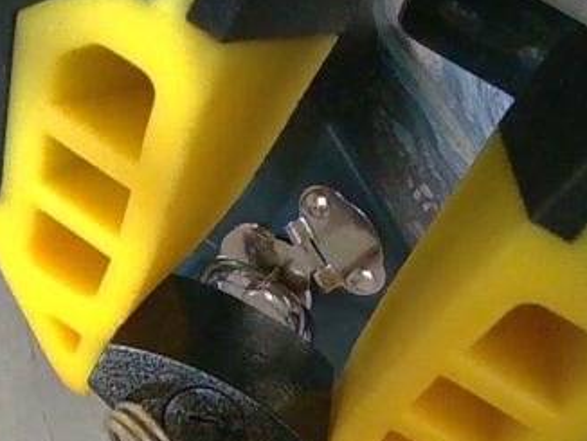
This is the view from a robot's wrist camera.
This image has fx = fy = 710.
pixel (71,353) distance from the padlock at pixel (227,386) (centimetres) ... 2.1
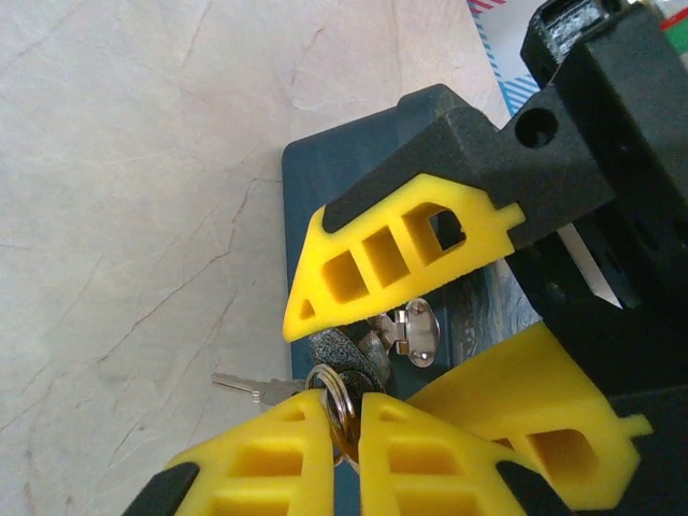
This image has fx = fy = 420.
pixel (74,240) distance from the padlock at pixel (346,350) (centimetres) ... 9.0
